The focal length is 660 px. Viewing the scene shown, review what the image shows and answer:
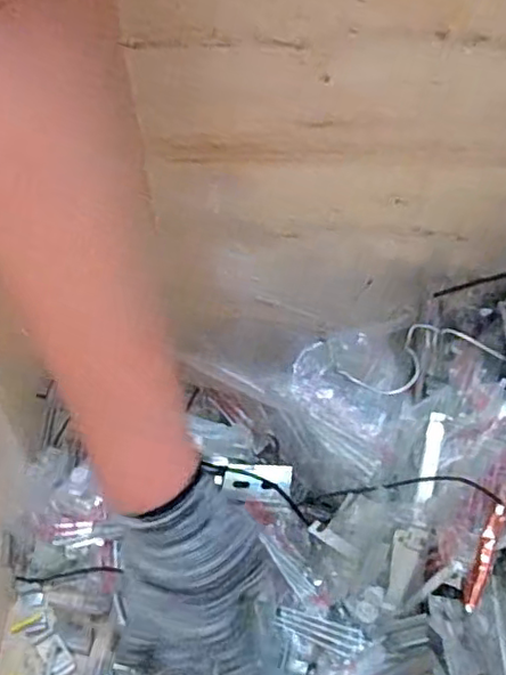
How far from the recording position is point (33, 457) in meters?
0.515

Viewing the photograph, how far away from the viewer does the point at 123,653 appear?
17.10 inches

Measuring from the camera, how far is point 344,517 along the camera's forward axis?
0.425 meters

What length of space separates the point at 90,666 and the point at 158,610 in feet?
0.221

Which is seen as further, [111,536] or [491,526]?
[111,536]

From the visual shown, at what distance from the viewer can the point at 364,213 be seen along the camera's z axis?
458mm

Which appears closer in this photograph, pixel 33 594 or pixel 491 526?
pixel 491 526

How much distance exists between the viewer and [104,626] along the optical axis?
448 millimetres

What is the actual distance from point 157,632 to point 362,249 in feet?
0.969

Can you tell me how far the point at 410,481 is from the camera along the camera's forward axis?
1.401 feet

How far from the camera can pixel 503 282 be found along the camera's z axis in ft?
1.450

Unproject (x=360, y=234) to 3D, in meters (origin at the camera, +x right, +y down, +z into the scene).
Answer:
(0.069, -0.063, 0.464)

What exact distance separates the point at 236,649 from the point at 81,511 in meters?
0.152

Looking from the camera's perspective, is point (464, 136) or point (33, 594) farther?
point (33, 594)

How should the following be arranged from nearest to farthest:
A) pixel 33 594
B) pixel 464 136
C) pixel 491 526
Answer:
pixel 491 526, pixel 464 136, pixel 33 594

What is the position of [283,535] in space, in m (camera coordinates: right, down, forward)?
(0.021, 0.135, 0.437)

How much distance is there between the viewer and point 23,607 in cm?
46.1

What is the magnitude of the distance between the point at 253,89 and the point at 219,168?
0.050 m

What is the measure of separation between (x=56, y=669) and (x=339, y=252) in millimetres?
350

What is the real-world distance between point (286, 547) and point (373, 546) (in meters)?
0.058

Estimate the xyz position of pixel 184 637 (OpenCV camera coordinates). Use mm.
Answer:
(-47, 205, 422)

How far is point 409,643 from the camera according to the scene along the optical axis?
422 millimetres

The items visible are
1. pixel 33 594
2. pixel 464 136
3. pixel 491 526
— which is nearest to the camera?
pixel 491 526
